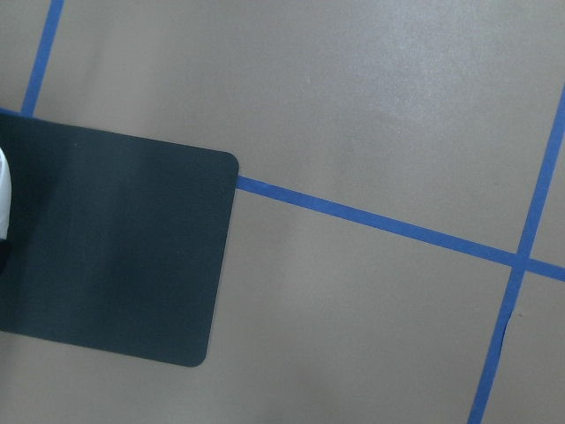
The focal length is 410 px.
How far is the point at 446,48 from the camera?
0.313 meters

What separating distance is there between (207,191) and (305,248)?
87 mm

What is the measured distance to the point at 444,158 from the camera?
0.312m

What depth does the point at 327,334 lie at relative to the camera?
312mm

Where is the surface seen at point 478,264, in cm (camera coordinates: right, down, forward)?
(15.0, 4.1, 31.1)

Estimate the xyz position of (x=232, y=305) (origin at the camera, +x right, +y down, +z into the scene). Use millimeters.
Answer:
(-38, 73, 312)

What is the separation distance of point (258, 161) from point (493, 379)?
24.5cm

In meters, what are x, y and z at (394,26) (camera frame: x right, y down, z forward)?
(0.086, -0.142, 0.313)

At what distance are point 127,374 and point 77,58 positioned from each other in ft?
0.808

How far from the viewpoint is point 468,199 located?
312 mm

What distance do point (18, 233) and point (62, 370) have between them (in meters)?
0.111

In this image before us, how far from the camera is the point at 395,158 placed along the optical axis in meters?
0.312

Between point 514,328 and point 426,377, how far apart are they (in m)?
0.077

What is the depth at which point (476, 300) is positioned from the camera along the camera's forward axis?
0.311 metres

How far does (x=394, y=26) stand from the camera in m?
0.313

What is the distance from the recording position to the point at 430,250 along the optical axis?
1.022 feet

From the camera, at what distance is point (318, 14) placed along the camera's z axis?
31.4 cm

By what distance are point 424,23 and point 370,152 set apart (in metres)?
0.108
